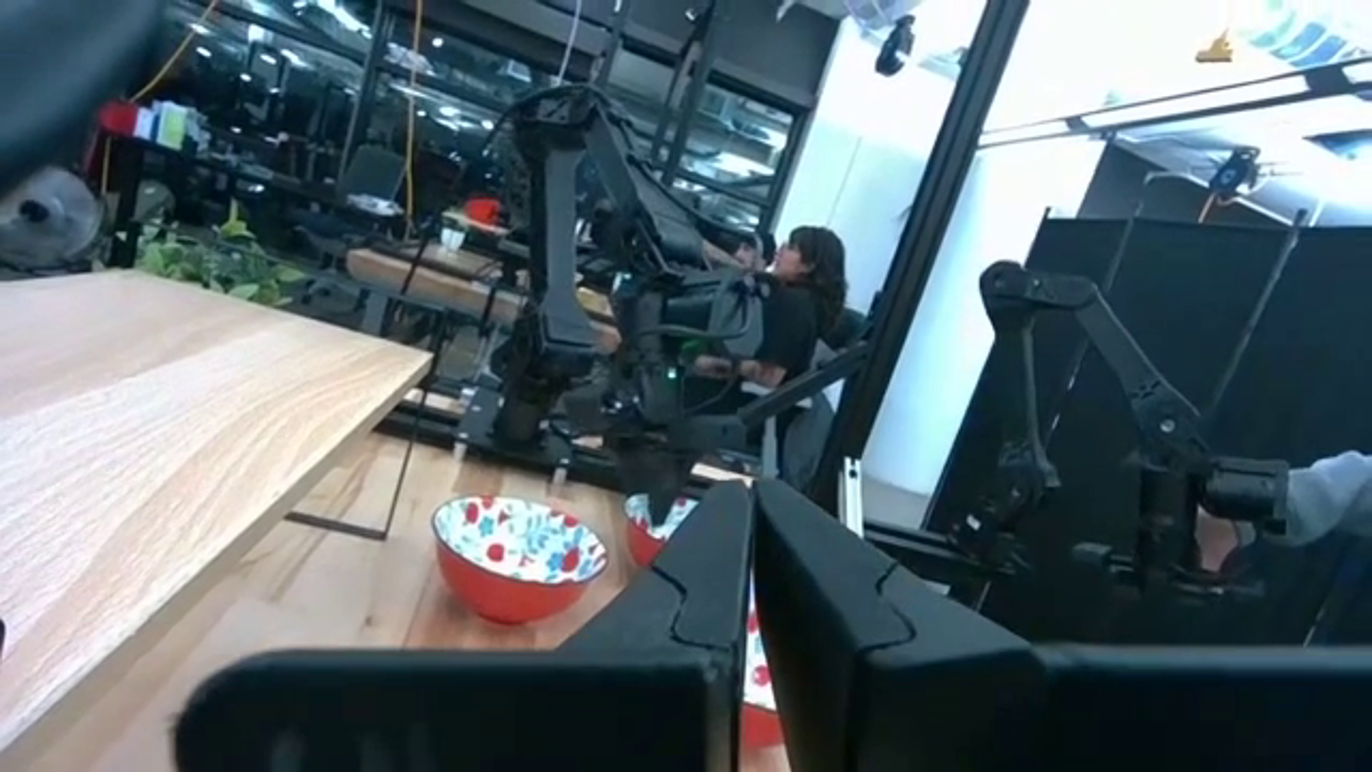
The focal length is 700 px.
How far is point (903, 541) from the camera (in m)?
0.870
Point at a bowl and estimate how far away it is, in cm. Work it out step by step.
Pixel: (522, 554)
Edges: (438, 560), (605, 560)
Size in pixels = 605 − 438 = 167 px
Physical size ≈ 11.3 cm
Depth = focal length × physical size / size in pixels = 700 × 11.3 / 167 = 47.4 cm
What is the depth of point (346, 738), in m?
0.037
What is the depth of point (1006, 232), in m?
3.562
